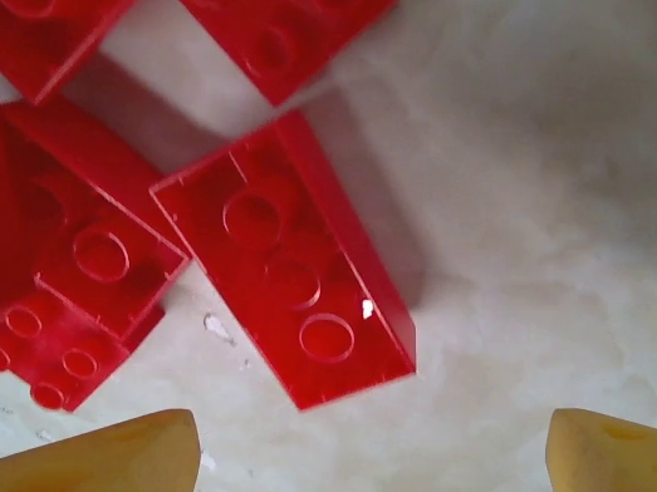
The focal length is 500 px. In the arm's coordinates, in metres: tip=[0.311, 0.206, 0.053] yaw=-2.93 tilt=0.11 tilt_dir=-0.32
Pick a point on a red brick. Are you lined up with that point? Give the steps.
Red brick: pixel (288, 261)
Where the gripper would land: (381, 365)
Offset right in the image: about -0.020 m
Offset up in the image: about 0.025 m
Image right, in the arm's axes = (cos(yaw), sin(yaw)) = (cos(-2.93), sin(-2.93)) = (-0.978, -0.210)
Image up, in the arm's axes = (-sin(yaw), cos(yaw)) = (0.210, -0.978)
Move = offset right * image right + offset up * image up = -0.020 * (-0.978, -0.210) + 0.025 * (0.210, -0.978) = (0.025, -0.020) m
Target = tip + move = (0.311, 0.206) + (0.025, -0.020) = (0.336, 0.186) m
Distance to move = sqrt(0.025^2 + (-0.020)^2) = 0.032 m
Lined up (within 0.02 m)? 0.032 >= 0.02, so no
